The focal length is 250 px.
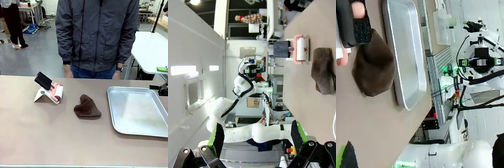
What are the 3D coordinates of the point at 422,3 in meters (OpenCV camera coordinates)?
(0.021, -0.634, 1.937)

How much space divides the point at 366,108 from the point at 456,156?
55.4 centimetres

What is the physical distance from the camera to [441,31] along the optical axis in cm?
222.5

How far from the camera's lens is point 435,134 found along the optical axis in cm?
228.6

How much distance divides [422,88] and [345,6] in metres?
0.714

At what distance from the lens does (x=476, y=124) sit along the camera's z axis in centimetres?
370.5

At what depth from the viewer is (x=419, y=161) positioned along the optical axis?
39.97 inches

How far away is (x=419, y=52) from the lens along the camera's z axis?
3.196 ft

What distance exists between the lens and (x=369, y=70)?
1.777 ft

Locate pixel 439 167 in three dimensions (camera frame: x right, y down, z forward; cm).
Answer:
(8.3, 34.5, 100.4)

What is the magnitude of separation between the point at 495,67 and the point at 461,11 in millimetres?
2644

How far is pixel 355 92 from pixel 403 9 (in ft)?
1.501

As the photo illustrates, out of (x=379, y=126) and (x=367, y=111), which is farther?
(x=379, y=126)

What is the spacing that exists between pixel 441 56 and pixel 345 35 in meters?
1.974

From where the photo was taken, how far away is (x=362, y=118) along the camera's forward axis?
53.9 cm

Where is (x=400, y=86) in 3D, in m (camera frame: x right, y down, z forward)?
(-0.054, 0.008, 0.706)

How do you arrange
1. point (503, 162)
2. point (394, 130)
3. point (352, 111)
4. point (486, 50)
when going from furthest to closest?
point (486, 50), point (394, 130), point (352, 111), point (503, 162)

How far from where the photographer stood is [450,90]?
2.183 meters

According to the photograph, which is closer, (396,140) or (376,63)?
(376,63)

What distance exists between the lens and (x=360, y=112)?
53.6 cm

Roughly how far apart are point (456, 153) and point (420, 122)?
0.682ft

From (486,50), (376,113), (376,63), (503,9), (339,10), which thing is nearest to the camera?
(339,10)

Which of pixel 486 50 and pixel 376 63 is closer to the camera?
pixel 376 63
